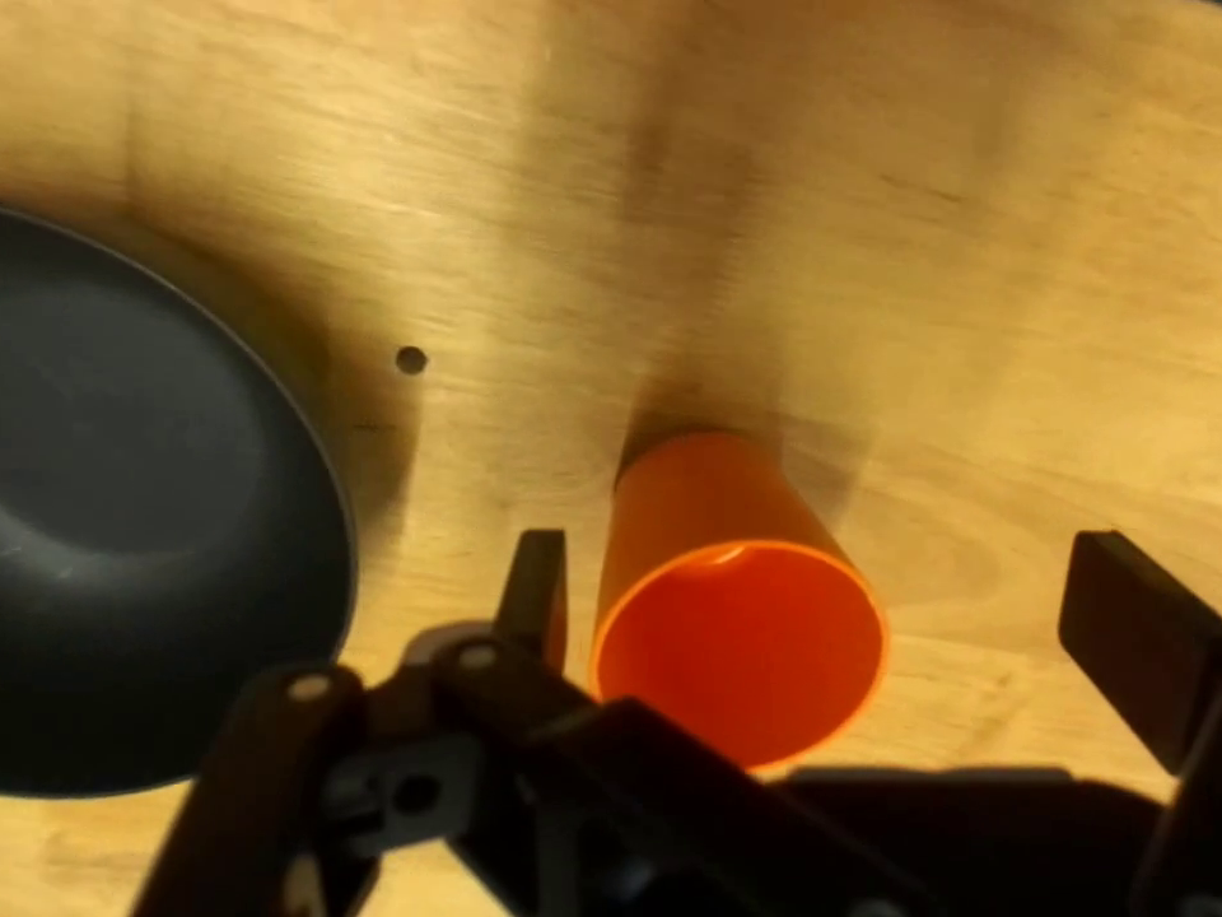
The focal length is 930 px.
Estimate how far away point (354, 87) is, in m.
0.250
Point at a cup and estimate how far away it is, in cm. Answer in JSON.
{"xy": [741, 622], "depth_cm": 29.4}
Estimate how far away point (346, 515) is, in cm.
22.9
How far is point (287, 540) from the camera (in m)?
0.293
